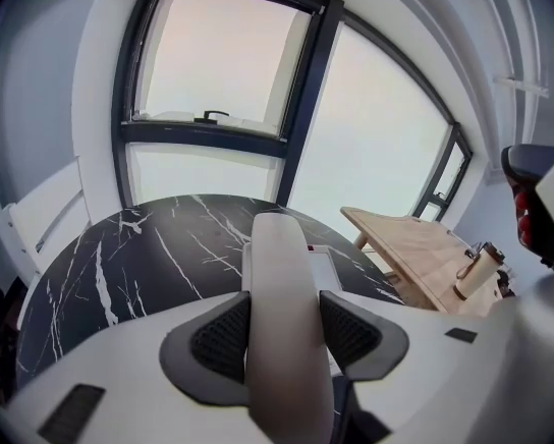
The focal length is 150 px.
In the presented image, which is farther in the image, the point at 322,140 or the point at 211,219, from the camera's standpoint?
the point at 322,140

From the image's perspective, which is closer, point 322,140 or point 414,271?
point 414,271

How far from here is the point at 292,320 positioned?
90 millimetres

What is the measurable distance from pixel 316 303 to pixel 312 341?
0.025m

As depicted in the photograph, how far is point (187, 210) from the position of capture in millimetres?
416

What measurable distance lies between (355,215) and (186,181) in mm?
880

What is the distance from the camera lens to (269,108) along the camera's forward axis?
67.7 centimetres

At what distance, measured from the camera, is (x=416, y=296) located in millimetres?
294

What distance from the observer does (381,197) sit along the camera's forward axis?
3.867ft

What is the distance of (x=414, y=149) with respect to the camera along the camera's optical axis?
96.5 cm

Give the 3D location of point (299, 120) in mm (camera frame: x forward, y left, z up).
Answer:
(651, -106, 490)

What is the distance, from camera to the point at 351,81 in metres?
0.636

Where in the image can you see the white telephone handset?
[286,363]

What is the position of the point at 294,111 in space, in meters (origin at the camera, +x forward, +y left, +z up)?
(0.641, -0.081, 0.537)

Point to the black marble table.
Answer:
(135, 252)

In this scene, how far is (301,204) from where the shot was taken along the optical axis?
3.429 feet

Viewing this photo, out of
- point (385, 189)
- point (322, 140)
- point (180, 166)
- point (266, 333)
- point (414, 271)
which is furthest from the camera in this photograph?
point (385, 189)

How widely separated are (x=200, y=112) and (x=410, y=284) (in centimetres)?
107.4

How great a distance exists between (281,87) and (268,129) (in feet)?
0.770
